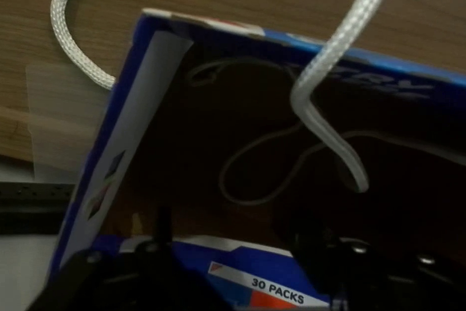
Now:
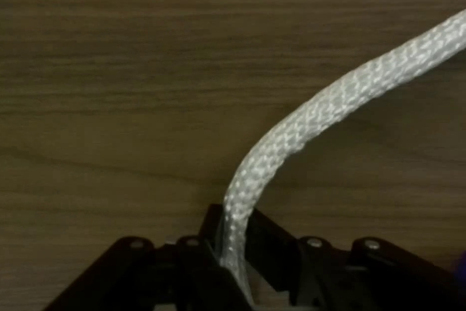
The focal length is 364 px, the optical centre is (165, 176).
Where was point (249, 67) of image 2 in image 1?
out of view
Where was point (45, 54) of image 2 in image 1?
out of view
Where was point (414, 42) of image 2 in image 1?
out of view
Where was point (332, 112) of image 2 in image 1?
out of view
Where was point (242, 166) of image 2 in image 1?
out of view
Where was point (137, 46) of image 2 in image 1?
out of view
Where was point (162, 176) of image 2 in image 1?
out of view
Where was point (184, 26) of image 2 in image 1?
out of view
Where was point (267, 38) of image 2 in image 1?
out of view
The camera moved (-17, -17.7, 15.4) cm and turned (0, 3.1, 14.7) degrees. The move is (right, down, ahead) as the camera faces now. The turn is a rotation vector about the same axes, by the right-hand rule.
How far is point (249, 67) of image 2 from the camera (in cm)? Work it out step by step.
Same point in image 1: out of view, so can't triangulate
Depth ~ 16.4 cm
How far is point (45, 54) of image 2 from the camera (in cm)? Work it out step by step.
Same point in image 1: out of view, so can't triangulate
Depth ~ 16.6 cm
